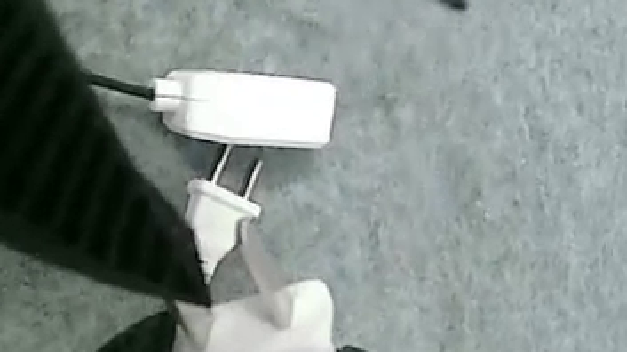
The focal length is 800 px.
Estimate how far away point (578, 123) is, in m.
0.377
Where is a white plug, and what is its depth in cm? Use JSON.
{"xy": [261, 111], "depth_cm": 24.5}
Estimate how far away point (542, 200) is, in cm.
35.9
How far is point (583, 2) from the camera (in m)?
0.384
